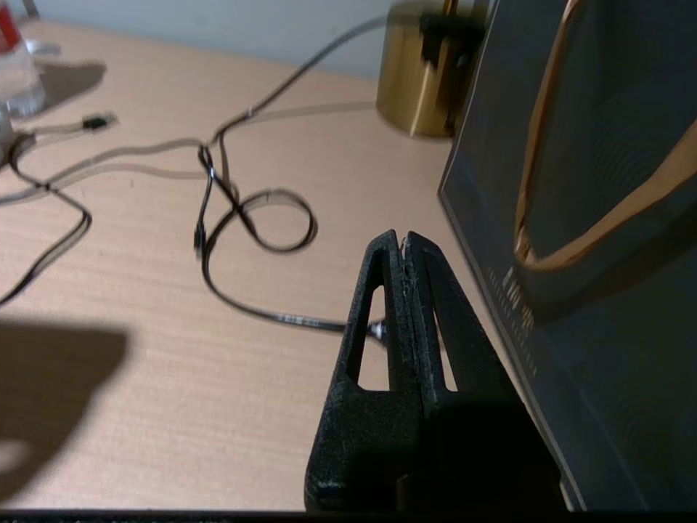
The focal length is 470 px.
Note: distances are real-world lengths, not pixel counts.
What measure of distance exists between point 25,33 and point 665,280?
2.244ft

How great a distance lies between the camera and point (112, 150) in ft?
1.42

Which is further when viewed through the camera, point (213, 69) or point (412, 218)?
point (213, 69)

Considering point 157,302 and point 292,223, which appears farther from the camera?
point 292,223

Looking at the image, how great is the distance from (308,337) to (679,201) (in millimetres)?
222

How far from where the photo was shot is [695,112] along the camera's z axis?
17.2 centimetres

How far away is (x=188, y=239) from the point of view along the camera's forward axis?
1.211ft

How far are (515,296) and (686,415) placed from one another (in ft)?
0.43

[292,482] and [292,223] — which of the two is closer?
[292,482]

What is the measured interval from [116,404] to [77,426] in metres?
0.02

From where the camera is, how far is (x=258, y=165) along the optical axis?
43.6 centimetres

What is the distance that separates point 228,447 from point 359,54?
46.1 centimetres

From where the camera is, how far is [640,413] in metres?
0.21

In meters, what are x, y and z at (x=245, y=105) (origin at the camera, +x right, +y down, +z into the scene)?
(-0.107, -0.163, 0.500)

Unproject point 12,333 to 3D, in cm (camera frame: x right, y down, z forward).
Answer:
(-21.1, 4.6, 30.3)

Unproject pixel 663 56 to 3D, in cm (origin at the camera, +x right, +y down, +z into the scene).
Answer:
(12.6, -8.2, 18.4)

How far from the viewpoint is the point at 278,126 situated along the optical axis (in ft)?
1.58

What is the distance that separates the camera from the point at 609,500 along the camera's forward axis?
9.01 inches

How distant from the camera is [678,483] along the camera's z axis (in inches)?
7.46

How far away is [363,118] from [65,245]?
1.003ft

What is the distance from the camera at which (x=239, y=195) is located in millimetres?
406

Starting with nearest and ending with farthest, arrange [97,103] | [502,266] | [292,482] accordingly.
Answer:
[292,482] → [502,266] → [97,103]

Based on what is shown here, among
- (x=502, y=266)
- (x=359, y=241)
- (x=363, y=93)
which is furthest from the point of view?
(x=363, y=93)
